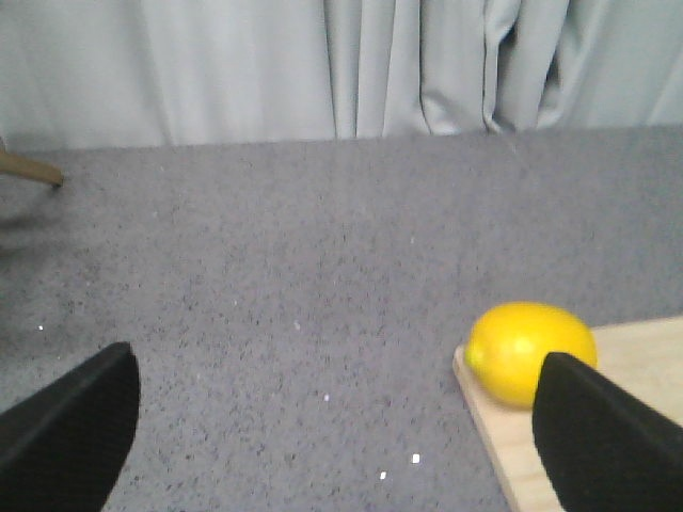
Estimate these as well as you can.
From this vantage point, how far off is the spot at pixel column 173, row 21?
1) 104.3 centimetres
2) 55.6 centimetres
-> 2
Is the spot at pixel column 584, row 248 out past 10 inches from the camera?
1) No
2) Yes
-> 2
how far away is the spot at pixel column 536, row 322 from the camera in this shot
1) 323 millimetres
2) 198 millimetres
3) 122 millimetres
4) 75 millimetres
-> 1
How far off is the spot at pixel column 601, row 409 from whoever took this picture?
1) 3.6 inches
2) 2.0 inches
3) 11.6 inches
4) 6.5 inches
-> 1
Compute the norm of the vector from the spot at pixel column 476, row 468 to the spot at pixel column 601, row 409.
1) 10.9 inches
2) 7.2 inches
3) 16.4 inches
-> 1
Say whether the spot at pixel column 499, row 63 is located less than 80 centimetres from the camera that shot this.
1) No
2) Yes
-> 2
